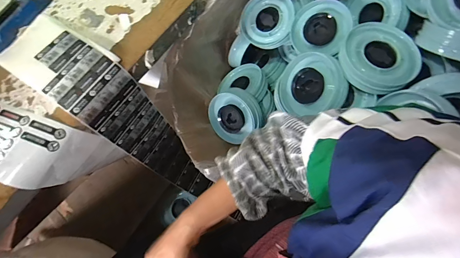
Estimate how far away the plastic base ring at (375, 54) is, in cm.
50.7
